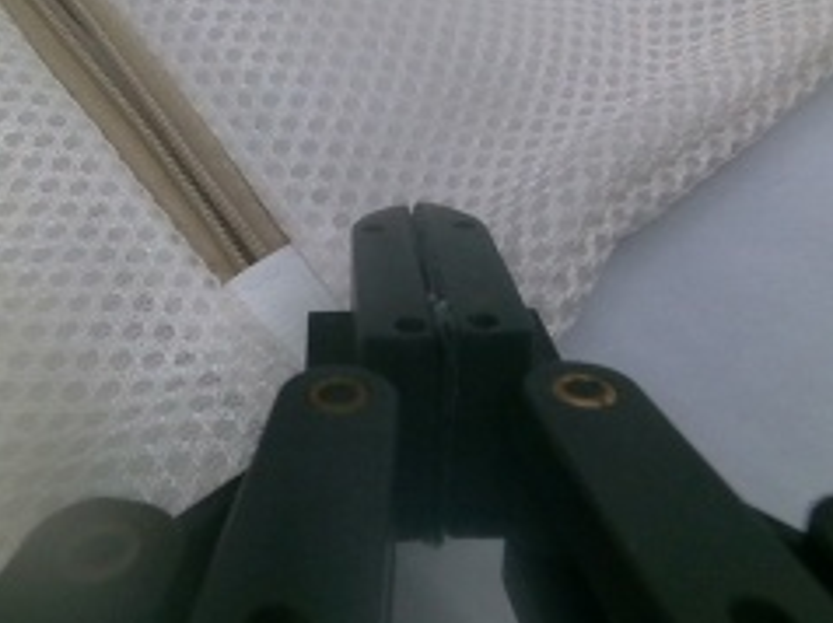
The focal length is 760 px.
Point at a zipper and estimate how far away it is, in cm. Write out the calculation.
Pixel: (92, 50)
Edges: (58, 73), (123, 21)
Apparent size = √((123 - 58)² + (73 - 21)²) = 83 px
Real size ≈ 1.3 cm
Distance = focal length · real size / apparent size = 760 · 1.3 / 83 = 11.9 cm
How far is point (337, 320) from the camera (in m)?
0.081
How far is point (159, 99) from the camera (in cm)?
10.9
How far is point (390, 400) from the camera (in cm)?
6.5
